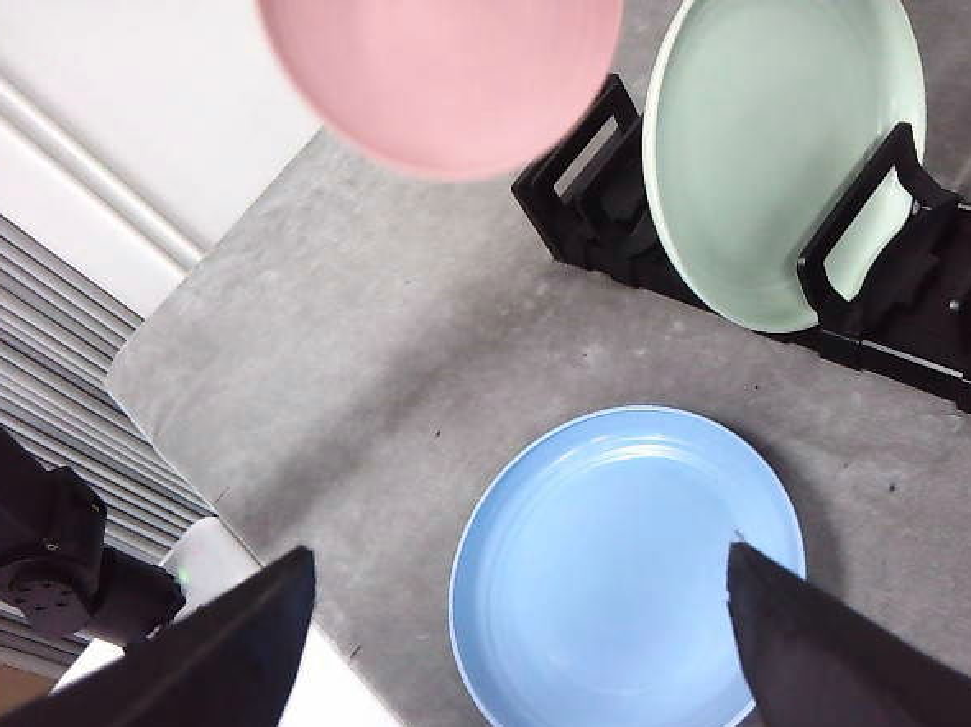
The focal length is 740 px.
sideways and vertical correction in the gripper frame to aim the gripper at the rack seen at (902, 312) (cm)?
Right: 21.1 cm; down: 3.6 cm.
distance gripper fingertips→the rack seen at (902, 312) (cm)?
36.6 cm.
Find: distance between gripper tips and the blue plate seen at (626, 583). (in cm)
29.8 cm.
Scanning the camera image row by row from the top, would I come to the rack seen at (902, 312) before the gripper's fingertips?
Yes.
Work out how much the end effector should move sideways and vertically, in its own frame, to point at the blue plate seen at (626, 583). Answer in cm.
Right: 5.8 cm; down: 17.3 cm.
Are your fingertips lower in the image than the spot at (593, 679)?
No.
